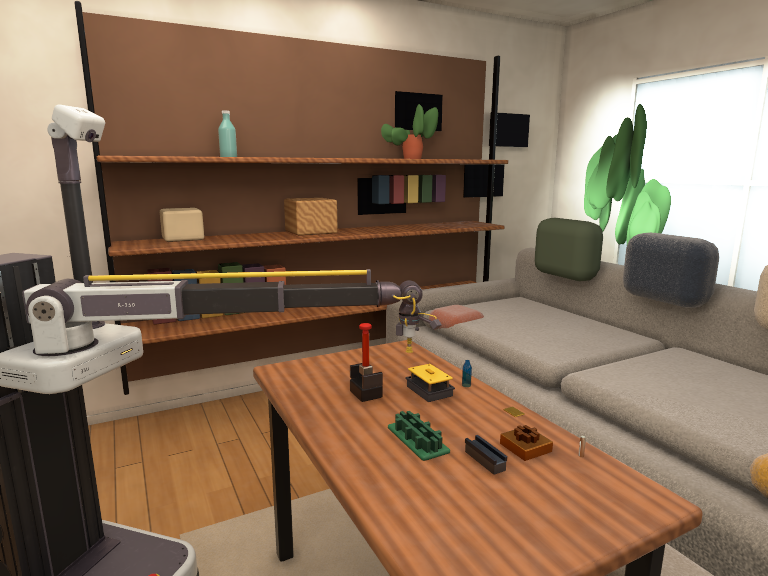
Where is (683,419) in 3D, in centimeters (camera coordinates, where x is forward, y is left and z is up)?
(195.2, -115.0, -50.5)

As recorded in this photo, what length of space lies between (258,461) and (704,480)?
6.798 feet

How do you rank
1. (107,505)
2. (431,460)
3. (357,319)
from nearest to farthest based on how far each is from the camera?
(431,460), (107,505), (357,319)

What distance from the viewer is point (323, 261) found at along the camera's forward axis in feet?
11.864

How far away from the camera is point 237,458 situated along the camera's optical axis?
2.791 metres

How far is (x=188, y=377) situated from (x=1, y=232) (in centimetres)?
133.8

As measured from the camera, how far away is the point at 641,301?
9.641ft

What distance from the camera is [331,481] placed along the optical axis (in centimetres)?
125.2

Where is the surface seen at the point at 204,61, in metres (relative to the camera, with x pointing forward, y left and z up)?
(2.999, 1.059, 1.336)

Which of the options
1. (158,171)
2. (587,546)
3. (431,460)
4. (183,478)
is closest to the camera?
(587,546)

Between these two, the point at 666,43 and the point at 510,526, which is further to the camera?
the point at 666,43

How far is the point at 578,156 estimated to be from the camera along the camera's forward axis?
168.15 inches

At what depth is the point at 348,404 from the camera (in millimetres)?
1628

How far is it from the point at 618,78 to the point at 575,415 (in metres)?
2.862

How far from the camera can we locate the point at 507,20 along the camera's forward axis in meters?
3.961

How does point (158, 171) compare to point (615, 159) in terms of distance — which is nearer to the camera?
point (158, 171)

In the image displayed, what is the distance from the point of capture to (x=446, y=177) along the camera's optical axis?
395.2cm

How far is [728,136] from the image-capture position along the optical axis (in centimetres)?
313.5

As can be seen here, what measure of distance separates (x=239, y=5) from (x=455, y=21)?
1.583m

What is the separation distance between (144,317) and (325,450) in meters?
0.631

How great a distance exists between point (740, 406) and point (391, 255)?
2.391 m

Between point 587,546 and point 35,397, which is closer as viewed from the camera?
point 587,546

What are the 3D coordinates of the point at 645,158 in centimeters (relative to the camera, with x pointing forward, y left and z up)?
(363.4, -187.0, 92.6)
